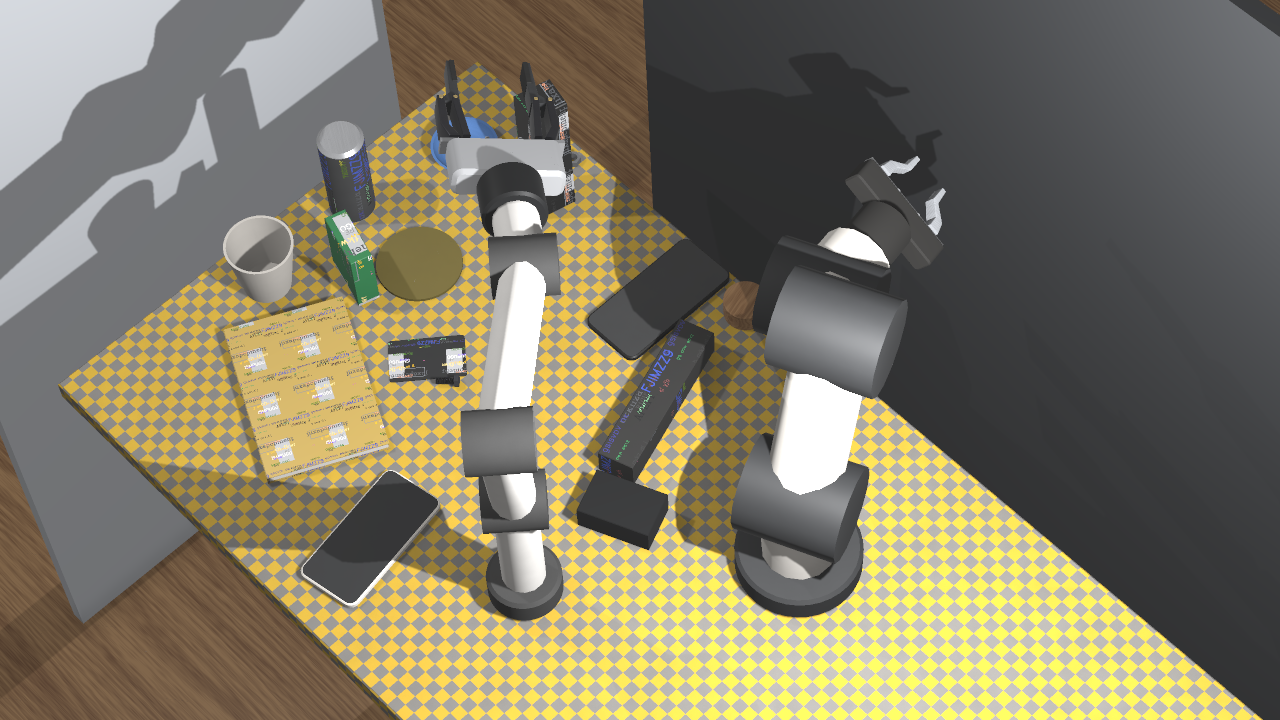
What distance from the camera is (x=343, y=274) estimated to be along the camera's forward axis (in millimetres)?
3470

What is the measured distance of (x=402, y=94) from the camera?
4674 millimetres

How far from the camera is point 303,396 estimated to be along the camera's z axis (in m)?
3.392

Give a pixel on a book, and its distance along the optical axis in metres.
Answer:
(306, 390), 3.396 metres

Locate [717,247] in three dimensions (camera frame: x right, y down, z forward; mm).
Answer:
(105, -152, 4171)

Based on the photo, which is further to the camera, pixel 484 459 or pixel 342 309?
pixel 342 309

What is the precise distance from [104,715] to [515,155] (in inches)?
54.27

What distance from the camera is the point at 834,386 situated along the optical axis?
3036mm

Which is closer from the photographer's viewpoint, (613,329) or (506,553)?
(506,553)

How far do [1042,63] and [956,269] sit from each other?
0.492 meters

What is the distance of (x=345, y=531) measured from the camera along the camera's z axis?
3.305 metres

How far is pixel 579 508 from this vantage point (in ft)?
10.768

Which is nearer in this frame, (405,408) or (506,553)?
(506,553)

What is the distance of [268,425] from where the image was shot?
3.374 m

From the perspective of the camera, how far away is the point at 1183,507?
11.891ft

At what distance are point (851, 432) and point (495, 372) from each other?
411 mm

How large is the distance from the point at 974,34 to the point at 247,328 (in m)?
0.867

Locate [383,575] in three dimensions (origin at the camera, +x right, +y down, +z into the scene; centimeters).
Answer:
(-27.3, 22.9, 328.5)
